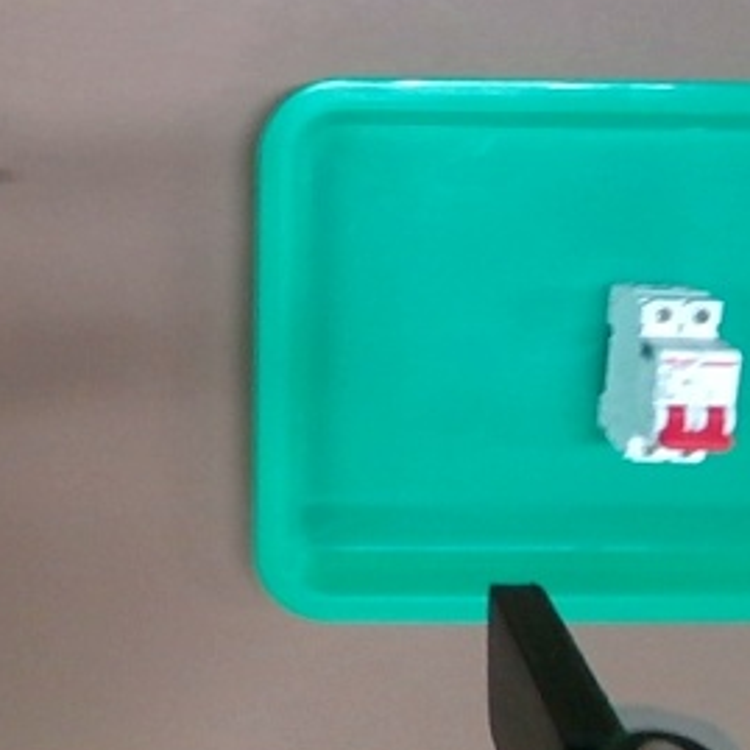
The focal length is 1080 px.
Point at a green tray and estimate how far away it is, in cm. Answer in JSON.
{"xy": [453, 227], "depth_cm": 51.8}
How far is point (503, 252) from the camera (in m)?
0.52
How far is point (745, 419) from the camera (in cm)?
53.8
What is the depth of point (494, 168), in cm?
51.3
